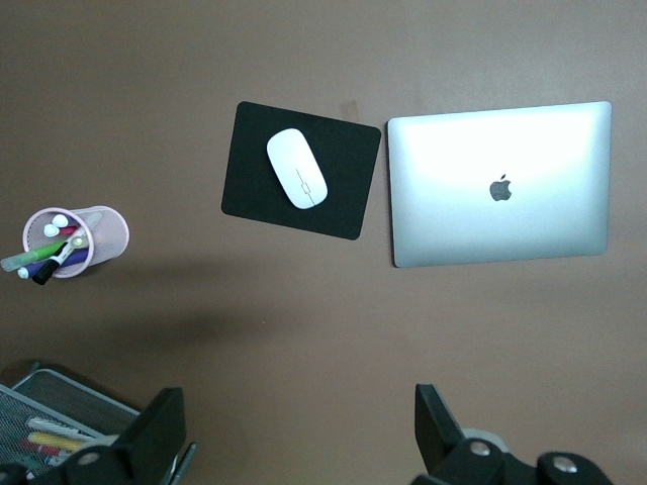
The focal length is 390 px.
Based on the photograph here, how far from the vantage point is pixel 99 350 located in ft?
2.00

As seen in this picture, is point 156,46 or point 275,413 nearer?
point 156,46

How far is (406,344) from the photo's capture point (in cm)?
59.2

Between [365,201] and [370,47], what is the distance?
20.7cm

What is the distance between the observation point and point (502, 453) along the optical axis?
0.337ft

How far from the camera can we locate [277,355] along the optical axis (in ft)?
1.97

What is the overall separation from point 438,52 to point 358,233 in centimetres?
26.9

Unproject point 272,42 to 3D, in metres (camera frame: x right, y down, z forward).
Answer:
(-0.074, -0.278, 0.530)

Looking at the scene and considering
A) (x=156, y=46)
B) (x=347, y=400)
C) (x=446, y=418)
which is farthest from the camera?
(x=347, y=400)

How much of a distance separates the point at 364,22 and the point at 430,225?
29.0 cm

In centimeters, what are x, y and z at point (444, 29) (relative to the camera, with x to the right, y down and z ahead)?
(15.8, -29.1, 52.1)

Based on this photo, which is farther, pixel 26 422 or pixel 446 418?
pixel 26 422

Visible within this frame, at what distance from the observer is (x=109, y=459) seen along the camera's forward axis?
10.3 centimetres

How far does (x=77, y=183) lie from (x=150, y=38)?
232 millimetres

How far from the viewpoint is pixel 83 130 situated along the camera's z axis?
55.8cm

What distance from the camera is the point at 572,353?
58.6cm

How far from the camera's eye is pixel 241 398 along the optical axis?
0.61 meters

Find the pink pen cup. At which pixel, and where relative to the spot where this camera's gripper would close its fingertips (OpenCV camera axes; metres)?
[100,238], offset (-0.291, -0.073, 0.354)
